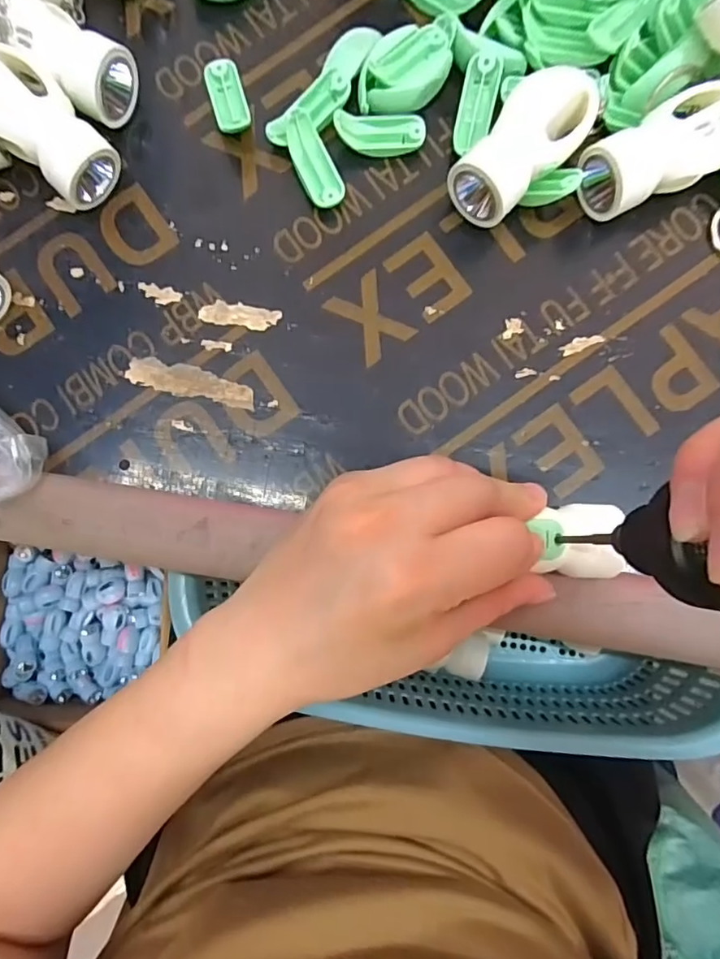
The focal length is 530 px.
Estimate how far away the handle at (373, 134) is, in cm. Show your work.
Edge pixels: (334, 128), (426, 134)
Actual size ≈ 4.2 cm
Size in pixels = √((426 − 334)² + (134 − 128)²) = 92 px
Distance from the camera = focal length × actual size ÷ size in pixels = 530 × 4.2 ÷ 92 = 24.2 cm
